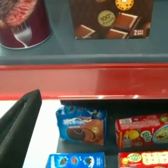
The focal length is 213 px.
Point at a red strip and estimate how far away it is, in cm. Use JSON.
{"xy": [139, 79], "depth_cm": 23.4}
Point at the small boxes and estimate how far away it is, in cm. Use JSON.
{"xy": [143, 132], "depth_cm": 56.9}
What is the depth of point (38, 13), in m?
0.23
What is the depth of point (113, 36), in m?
0.25
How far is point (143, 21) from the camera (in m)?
0.24
